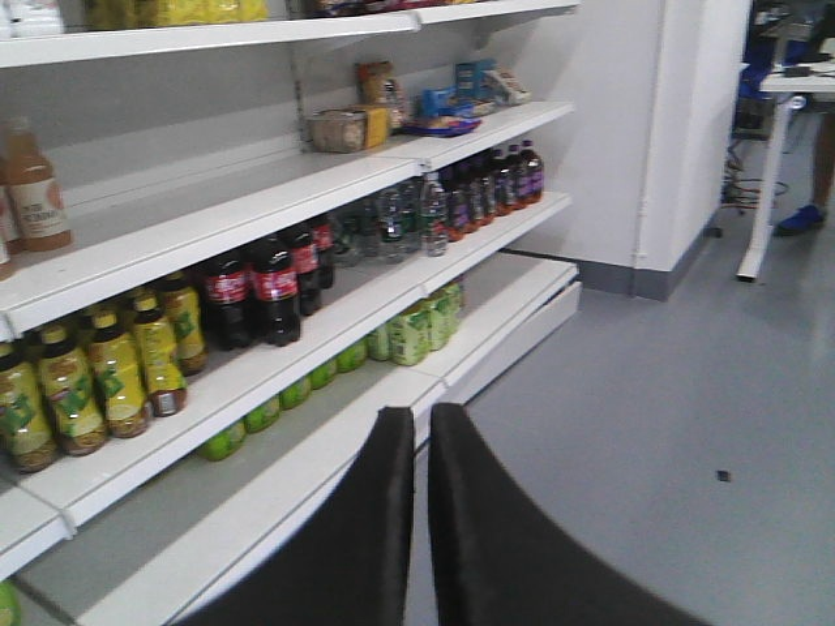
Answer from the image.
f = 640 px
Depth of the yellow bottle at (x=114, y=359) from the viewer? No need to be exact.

It's 98 centimetres away.

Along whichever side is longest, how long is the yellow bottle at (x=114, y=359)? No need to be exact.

My estimate is 20 centimetres.

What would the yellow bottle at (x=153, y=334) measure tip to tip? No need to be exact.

I make the yellow bottle at (x=153, y=334) about 20 centimetres.

